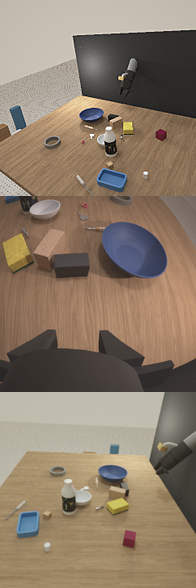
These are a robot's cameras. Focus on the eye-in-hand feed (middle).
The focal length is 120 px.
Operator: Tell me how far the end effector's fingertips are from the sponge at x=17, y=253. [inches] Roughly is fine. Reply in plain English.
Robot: 9 in away.
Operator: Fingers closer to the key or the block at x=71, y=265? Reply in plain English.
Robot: My pick is the block.
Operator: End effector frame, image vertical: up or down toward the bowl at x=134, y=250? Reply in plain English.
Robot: Should be up.
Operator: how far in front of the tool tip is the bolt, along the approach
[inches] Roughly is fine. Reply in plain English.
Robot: Close to 10 in.
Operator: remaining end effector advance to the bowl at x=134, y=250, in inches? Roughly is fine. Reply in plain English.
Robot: Still 9 in.
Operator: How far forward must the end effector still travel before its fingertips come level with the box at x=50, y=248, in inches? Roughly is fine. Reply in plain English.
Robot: 6 in.
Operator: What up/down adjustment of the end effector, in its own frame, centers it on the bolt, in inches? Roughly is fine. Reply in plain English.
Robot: A correction of 6 in up.
